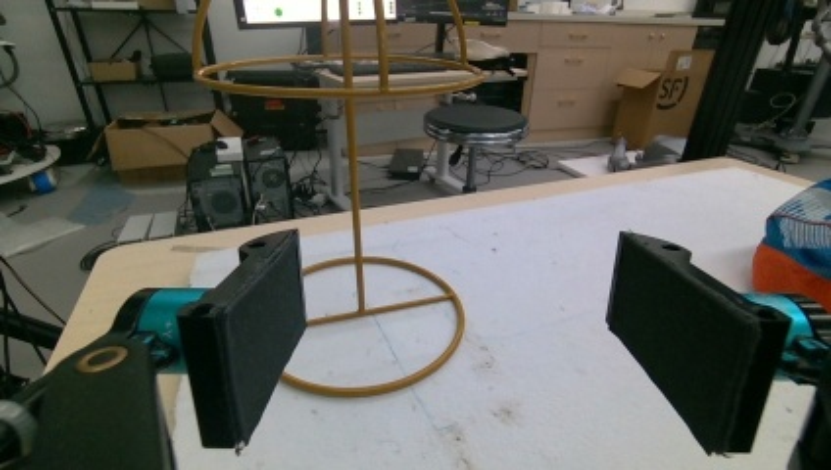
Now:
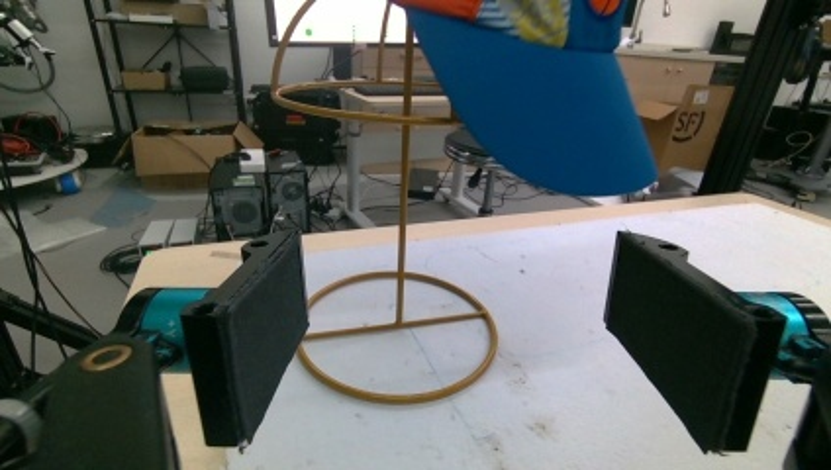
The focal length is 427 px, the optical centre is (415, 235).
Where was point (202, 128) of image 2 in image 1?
[178, 118]
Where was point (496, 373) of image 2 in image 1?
[462, 357]
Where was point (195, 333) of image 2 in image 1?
on the gripper
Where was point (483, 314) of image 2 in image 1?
[450, 296]
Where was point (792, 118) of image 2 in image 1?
[776, 80]
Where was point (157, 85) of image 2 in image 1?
[128, 75]
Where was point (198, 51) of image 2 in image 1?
[168, 38]
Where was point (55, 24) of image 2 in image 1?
[13, 15]
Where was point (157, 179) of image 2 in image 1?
[135, 173]
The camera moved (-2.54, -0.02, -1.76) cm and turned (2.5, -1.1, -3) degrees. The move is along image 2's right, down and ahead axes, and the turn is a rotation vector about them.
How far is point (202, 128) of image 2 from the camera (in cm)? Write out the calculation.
In image 1: (178, 118)
Lens distortion: small
With the camera's turn undone = (178, 118) rotated by (-2.5, 1.1, 3) degrees = (197, 127)
Parallax in x = 197 - 202 = -5 px, too small to triangulate
Depth by eye ≈ 255.1 cm
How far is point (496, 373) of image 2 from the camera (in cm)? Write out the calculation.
In image 1: (462, 357)
Lens distortion: small
With the camera's turn undone = (462, 357) rotated by (-2.5, 1.1, 3) degrees = (464, 380)
Parallax in x = 464 - 496 = -32 px
Pixels from centre = 464 - 415 = 49 px
Depth = (focal length · move right - pixels from centre · move ahead) / parallax = (427 · (-2.54) - 49 · (-1.76)) / (-32) = (-1084.58 - (-86.24)) / (-32) = -998.34 / (-32) = 31.2 cm
